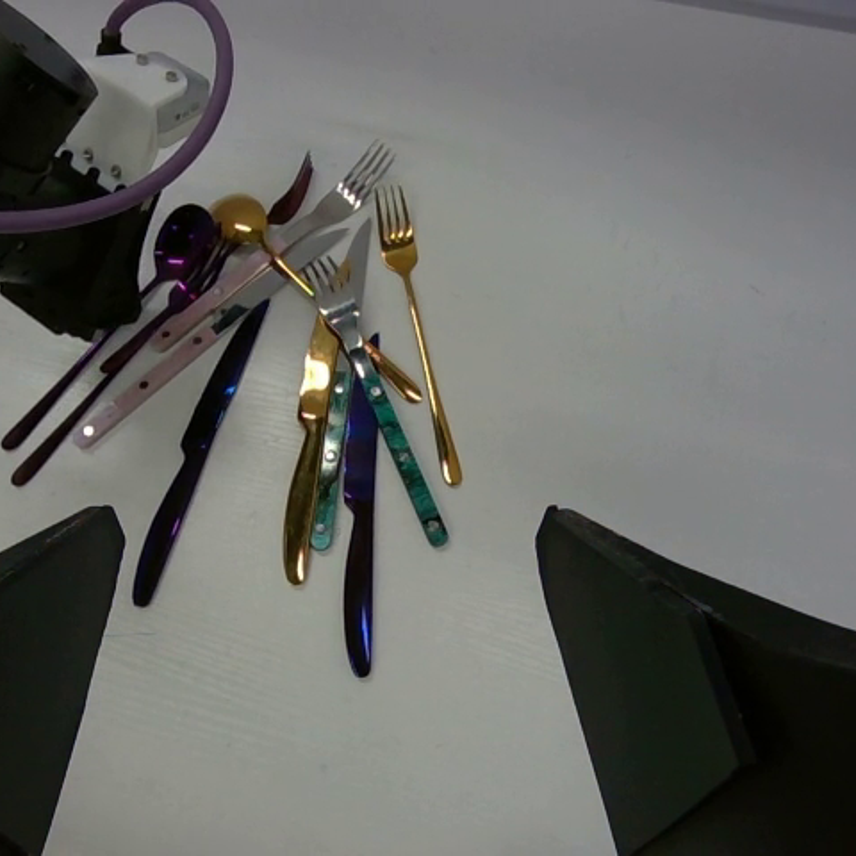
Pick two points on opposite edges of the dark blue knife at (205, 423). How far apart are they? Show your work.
Actual size: about 19.9 cm
Edges: (134, 600), (250, 312)
Size in pixels = sqrt((250 - 134)^2 + (600 - 312)^2) = 310 px
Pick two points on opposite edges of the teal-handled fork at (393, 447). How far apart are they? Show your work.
Actual size: about 18.6 cm
Edges: (331, 280), (428, 541)
Size in pixels = sqrt((428 - 331)^2 + (541 - 280)^2) = 278 px
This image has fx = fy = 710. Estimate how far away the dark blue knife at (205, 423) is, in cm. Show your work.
Depth = focal length * actual size / size in pixels = 710 * 19.9 / 310 = 45.6 cm
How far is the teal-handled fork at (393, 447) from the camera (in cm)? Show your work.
Depth = focal length * actual size / size in pixels = 710 * 18.6 / 278 = 47.5 cm
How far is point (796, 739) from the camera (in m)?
0.07
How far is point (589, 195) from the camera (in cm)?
49.2
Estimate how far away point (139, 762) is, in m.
0.39
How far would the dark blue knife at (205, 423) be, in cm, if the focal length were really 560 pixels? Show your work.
Depth = focal length * actual size / size in pixels = 560 * 19.9 / 310 = 35.9 cm
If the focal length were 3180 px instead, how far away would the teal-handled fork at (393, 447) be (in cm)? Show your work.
Depth = focal length * actual size / size in pixels = 3180 * 18.6 / 278 = 212.8 cm
